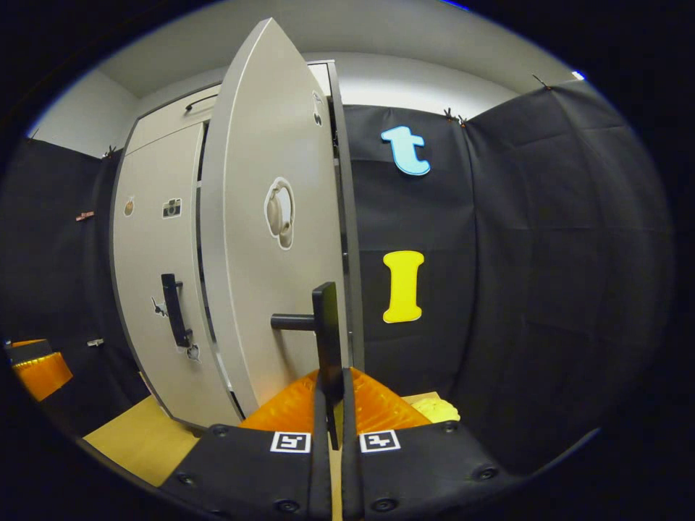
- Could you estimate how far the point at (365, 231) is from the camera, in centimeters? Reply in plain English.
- The point at (365, 231) lies at roughly 24.5 centimeters from the camera.
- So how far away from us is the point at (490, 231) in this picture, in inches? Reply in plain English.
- From the lens, the point at (490, 231) is about 9.5 inches away.
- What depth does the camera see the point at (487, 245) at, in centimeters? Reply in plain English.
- In camera coordinates, the point at (487, 245) has a depth of 24.7 centimeters.
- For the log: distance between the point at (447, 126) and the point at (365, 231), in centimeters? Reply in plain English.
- The Euclidean distance from the point at (447, 126) to the point at (365, 231) measures 23.9 centimeters.
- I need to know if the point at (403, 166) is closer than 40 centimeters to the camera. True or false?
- true
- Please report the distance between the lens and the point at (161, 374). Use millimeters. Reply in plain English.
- In camera coordinates, the point at (161, 374) has a depth of 97 millimeters.
